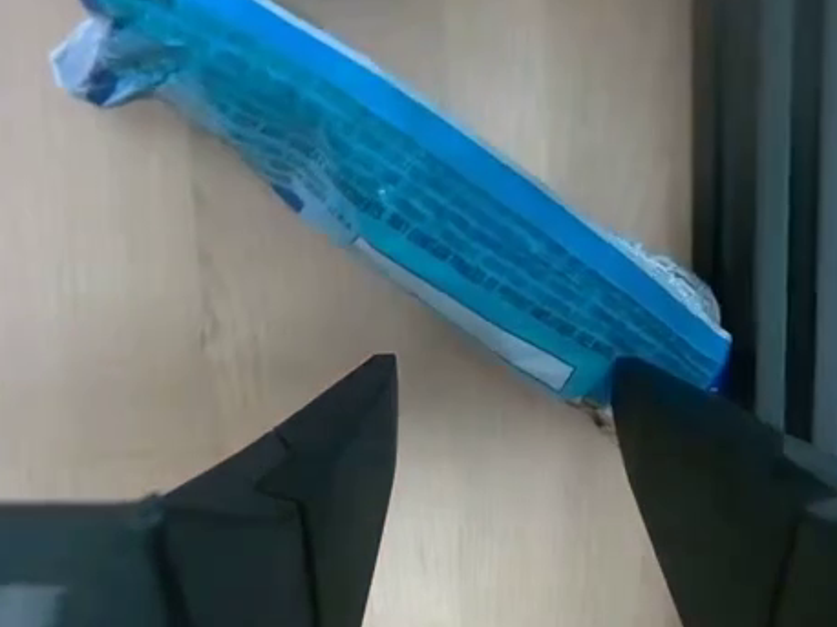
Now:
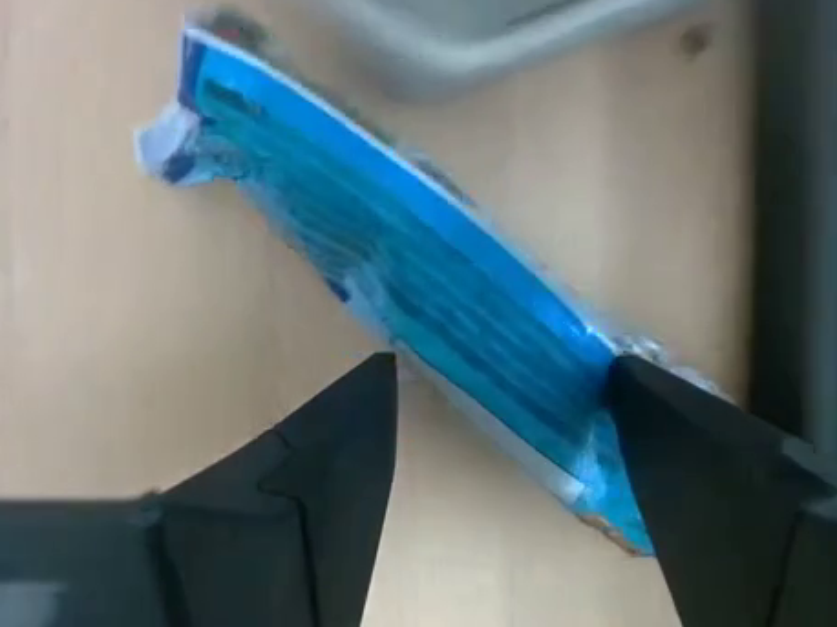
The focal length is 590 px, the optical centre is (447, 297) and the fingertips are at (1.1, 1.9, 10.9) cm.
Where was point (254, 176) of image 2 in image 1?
[175, 75]
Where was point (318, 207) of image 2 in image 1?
[248, 100]
